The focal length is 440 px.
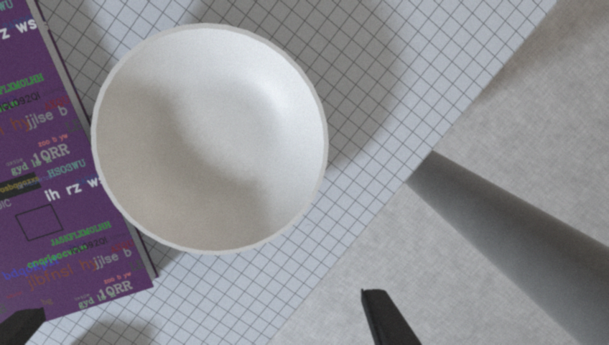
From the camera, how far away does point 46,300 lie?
310mm

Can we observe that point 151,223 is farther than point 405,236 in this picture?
No

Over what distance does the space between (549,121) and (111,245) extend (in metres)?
1.284

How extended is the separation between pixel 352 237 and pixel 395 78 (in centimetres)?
11.8

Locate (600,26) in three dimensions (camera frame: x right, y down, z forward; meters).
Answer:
(0.806, -0.396, 1.211)

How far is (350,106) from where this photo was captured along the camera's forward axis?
0.307 metres

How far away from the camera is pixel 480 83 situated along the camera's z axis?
0.309 meters

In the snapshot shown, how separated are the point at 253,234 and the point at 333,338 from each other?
119.3cm

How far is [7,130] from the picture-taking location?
0.922 feet

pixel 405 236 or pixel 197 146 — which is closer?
pixel 197 146

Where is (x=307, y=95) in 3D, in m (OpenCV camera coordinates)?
(0.002, -0.048, 0.277)

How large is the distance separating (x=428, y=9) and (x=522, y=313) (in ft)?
4.542

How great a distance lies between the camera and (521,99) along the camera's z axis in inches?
48.99

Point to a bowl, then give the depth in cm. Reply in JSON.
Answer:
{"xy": [210, 139], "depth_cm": 30.2}

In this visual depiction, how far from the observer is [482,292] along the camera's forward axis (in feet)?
4.536

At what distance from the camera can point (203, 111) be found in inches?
11.71

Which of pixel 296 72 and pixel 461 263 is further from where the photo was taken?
pixel 461 263

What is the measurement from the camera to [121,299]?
33.0 centimetres
